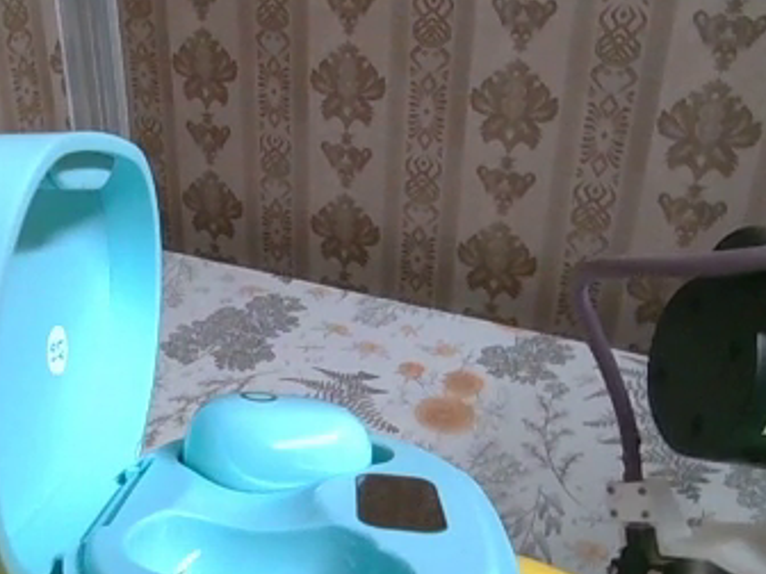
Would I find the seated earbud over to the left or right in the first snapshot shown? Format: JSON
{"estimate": "left"}
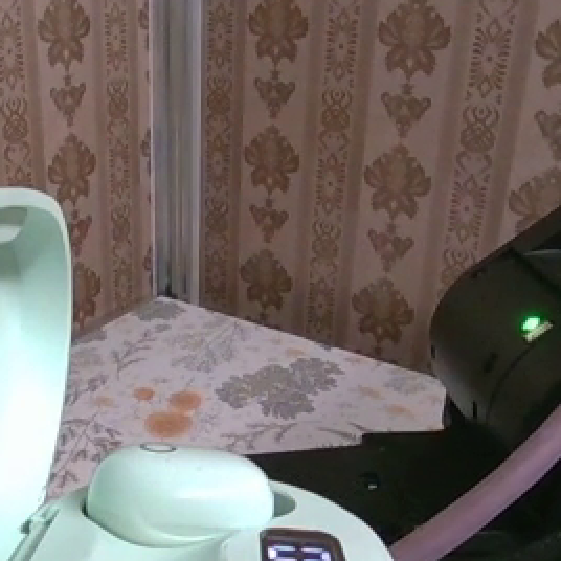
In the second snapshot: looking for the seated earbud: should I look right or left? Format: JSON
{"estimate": "left"}
